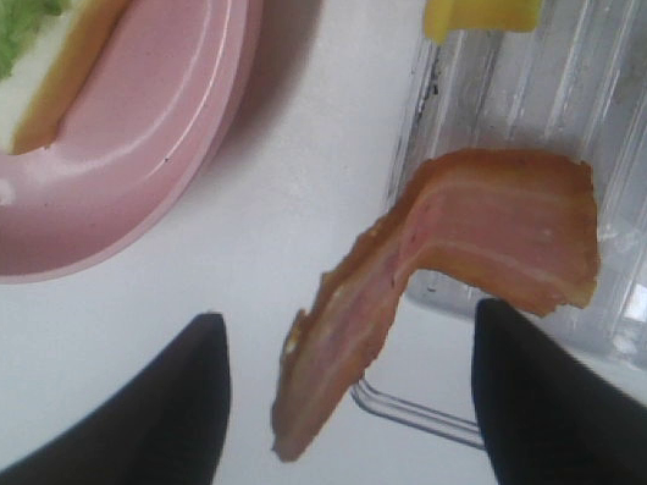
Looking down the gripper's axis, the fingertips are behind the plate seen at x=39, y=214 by 4 inches.
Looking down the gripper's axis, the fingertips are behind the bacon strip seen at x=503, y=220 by 2 inches.
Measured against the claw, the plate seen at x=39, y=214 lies left.
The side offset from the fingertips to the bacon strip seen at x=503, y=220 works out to 2 inches right.
